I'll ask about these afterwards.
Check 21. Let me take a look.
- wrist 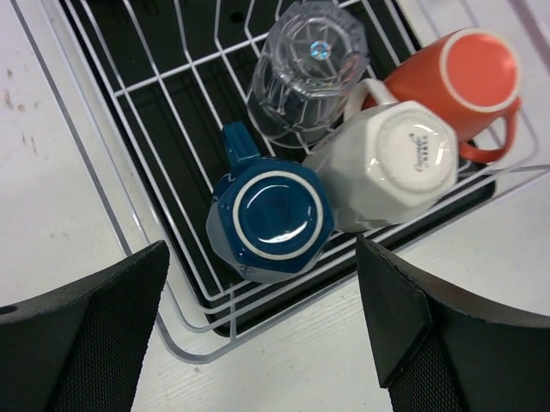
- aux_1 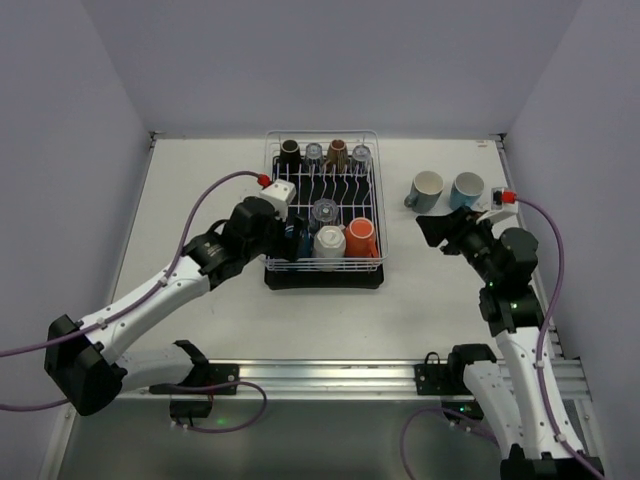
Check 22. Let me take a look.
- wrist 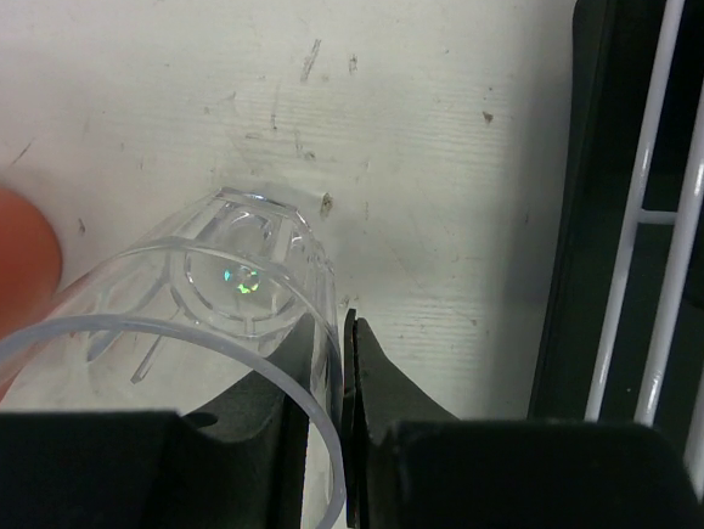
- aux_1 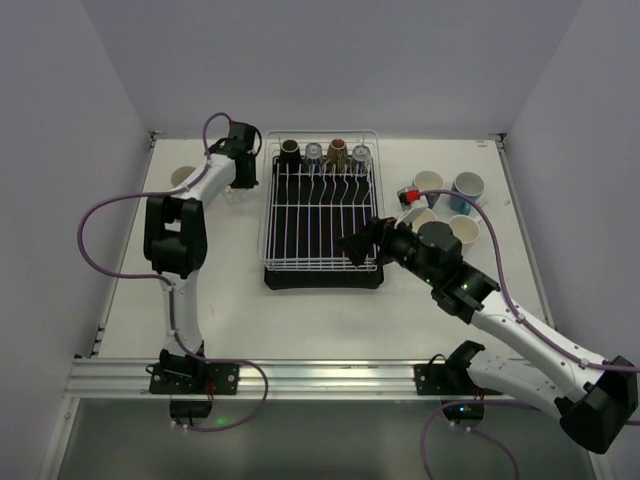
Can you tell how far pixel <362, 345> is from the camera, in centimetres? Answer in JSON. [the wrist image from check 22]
{"result_cm": 11.3}
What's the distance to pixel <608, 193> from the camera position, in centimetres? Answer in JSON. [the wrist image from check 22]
{"result_cm": 14.6}
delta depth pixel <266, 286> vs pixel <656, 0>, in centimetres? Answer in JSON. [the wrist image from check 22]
{"result_cm": 6.6}
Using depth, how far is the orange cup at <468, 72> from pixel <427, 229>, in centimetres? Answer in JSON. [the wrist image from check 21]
{"result_cm": 15.8}
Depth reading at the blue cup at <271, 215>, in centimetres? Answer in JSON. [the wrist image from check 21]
{"result_cm": 17.3}
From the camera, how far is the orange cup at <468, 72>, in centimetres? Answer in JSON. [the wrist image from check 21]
{"result_cm": 20.9}
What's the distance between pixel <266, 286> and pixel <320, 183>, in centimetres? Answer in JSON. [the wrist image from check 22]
{"result_cm": 4.8}
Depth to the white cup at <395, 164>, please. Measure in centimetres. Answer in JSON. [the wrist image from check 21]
{"result_cm": 18.6}
